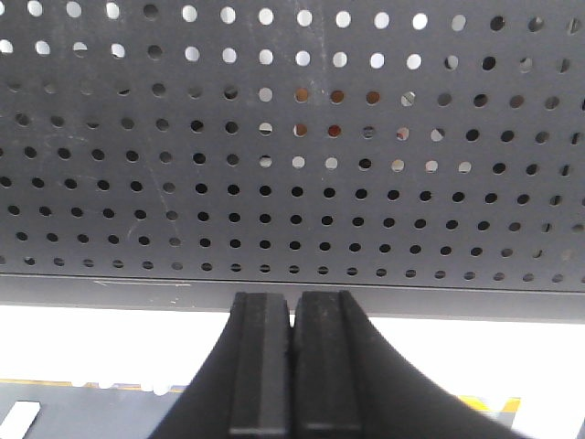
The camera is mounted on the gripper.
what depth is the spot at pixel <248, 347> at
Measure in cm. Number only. 8.8
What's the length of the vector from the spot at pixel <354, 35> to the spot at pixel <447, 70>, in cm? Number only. 4.3
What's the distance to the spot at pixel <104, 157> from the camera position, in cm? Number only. 21.8
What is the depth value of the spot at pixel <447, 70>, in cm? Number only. 19.7
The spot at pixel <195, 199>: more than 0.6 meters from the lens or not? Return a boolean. False
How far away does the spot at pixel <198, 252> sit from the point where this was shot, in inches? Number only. 9.5
